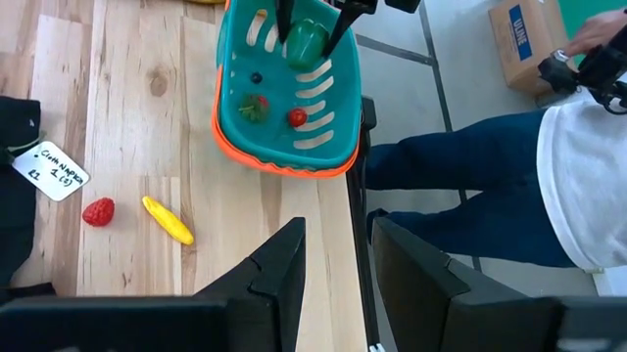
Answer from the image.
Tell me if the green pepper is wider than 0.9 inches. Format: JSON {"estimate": true}
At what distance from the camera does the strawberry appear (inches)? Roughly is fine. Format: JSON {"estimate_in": 11}
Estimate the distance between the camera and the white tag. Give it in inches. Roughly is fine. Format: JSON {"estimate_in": 11}
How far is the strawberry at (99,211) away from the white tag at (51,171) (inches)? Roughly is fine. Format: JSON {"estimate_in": 2}
